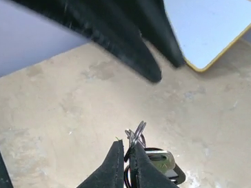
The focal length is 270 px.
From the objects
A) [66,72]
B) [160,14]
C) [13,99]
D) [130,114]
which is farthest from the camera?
[66,72]

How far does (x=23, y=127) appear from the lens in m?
0.596

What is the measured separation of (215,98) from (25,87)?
1.537ft

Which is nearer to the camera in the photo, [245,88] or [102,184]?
[102,184]

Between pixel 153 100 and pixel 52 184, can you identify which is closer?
pixel 52 184

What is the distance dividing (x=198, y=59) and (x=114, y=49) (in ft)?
1.937

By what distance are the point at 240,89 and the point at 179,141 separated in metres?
0.220

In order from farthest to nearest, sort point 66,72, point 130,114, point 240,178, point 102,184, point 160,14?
point 66,72 > point 130,114 > point 240,178 > point 160,14 > point 102,184

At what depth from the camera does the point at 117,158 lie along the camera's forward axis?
0.110 m

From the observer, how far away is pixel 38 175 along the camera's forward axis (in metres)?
0.504

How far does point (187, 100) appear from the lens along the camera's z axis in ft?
2.046

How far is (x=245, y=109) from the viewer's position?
0.592 metres

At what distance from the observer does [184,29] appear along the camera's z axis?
0.731 meters

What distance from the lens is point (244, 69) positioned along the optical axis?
27.23 inches

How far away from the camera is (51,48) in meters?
0.801

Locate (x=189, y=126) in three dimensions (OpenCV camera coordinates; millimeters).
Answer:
(135, 69, 568)

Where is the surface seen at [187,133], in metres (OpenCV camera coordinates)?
(0.129, 0.082, 0.555)

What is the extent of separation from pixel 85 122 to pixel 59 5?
50.8 centimetres

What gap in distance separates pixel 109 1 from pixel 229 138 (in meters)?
0.499

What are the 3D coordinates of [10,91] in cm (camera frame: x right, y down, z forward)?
(-28.9, -0.5, 68.6)

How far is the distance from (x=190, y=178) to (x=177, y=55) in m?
0.410

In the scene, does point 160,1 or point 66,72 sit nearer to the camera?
point 160,1

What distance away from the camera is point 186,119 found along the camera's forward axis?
583 millimetres
